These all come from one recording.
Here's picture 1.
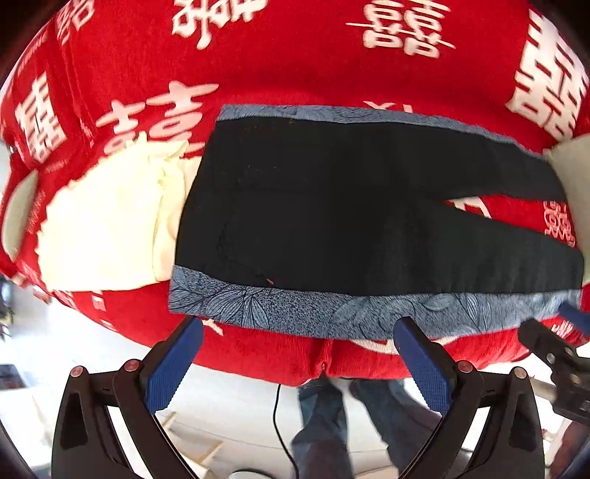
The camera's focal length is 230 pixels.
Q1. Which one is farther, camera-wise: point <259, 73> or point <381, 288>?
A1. point <259, 73>

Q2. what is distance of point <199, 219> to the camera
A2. 28.9 centimetres

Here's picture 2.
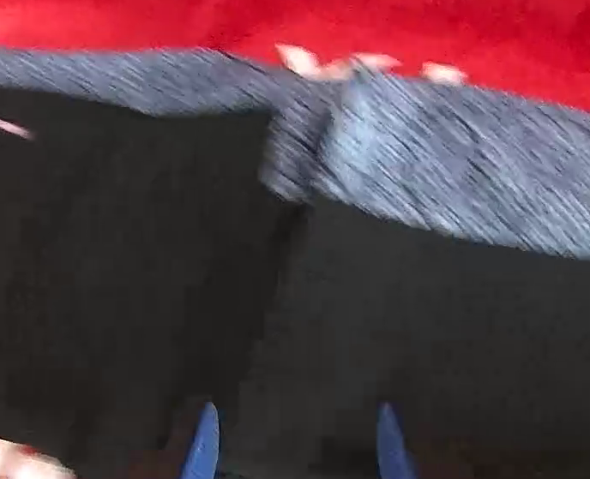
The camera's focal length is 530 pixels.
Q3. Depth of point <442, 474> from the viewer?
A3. 9.2 centimetres

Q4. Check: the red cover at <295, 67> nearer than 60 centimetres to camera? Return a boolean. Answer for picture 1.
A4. true

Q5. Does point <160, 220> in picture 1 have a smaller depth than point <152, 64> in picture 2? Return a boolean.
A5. false

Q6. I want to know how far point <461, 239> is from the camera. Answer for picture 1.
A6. 23.8 centimetres

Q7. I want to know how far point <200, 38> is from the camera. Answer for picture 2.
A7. 29.0 centimetres

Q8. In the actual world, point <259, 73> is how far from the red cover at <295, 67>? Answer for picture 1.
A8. 7.2 centimetres

